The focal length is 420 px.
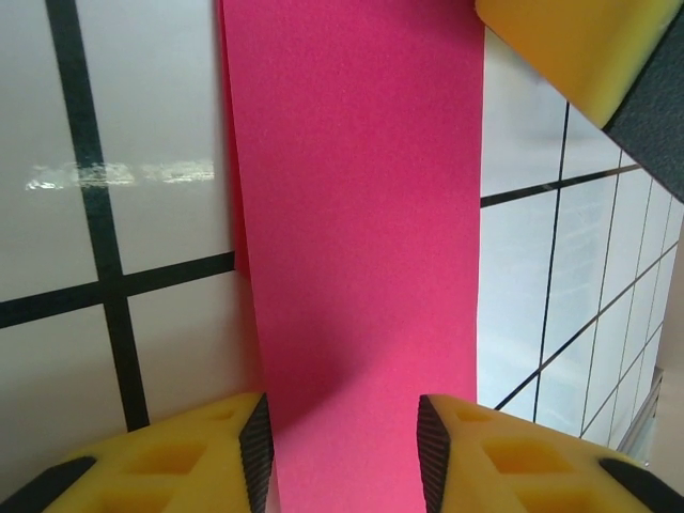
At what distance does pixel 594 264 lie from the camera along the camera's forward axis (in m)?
0.268

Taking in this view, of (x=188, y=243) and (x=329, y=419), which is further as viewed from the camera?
(x=329, y=419)

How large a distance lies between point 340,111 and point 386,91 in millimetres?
17

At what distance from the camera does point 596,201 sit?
0.811 ft

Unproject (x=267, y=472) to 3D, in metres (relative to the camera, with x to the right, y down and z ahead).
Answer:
(-0.016, 0.046, 0.090)

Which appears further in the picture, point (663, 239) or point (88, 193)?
point (663, 239)

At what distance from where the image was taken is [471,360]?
0.164 metres

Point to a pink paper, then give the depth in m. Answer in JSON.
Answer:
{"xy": [353, 235], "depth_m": 0.107}

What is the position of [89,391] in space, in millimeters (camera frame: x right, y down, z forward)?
(-43, 23, 72)

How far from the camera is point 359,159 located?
0.341 feet

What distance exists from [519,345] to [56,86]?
0.203m

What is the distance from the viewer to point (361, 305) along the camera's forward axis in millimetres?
113

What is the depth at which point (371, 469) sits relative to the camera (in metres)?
0.131

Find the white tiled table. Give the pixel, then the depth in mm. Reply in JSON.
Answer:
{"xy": [139, 128], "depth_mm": 70}

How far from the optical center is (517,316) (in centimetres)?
19.5

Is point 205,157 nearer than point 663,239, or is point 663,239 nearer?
point 205,157

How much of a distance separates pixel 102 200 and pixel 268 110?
0.036 metres

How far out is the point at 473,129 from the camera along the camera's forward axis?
139mm

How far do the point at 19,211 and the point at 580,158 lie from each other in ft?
0.772
